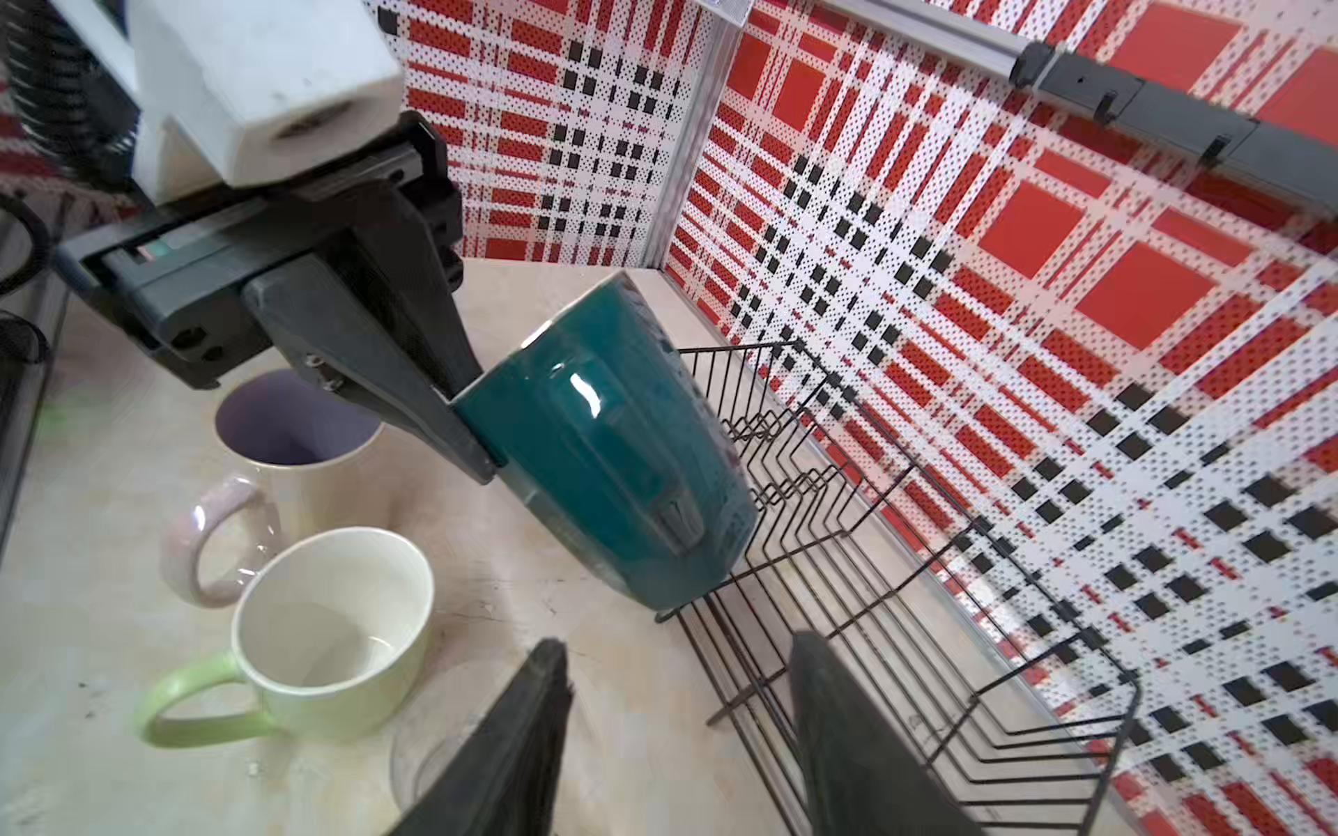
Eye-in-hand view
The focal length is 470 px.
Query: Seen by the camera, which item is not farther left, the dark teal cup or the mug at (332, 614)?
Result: The dark teal cup.
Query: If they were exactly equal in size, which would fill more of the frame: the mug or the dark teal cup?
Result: The dark teal cup.
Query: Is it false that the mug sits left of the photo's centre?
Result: No.
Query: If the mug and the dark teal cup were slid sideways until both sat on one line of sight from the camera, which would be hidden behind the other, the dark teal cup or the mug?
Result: The mug.
